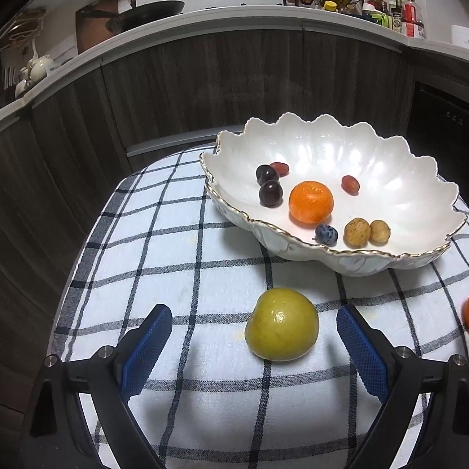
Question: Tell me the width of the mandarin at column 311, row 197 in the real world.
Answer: About 0.044 m.

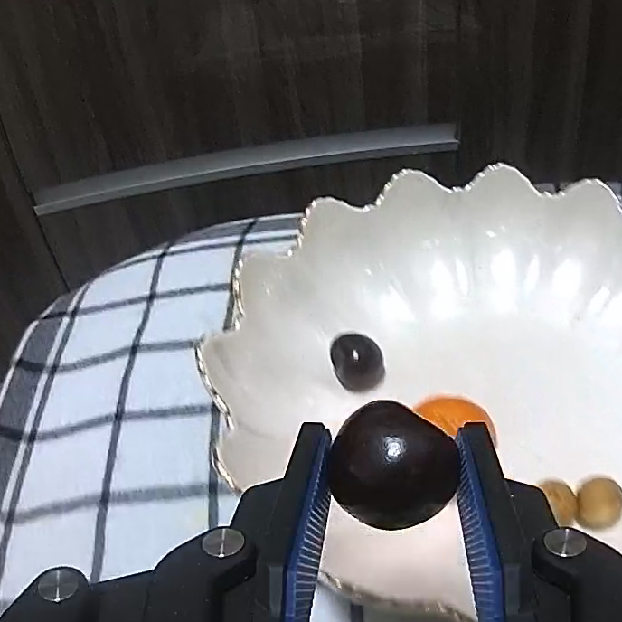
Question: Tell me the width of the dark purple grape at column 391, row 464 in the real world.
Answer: About 0.027 m.

